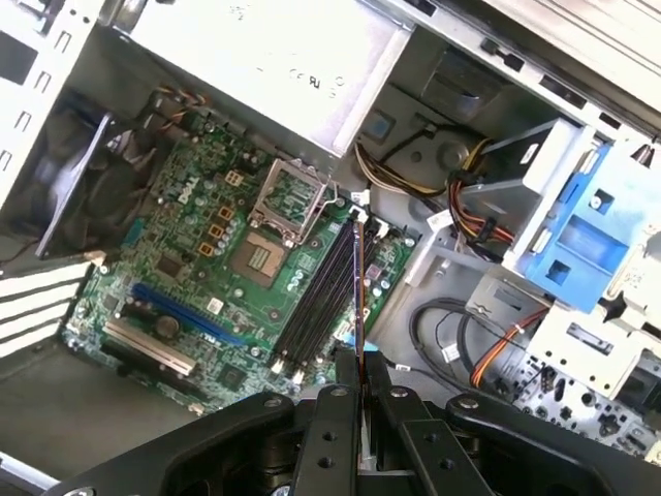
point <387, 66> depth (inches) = 9
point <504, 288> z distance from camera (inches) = 13
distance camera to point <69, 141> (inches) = 9
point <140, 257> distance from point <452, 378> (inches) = 12
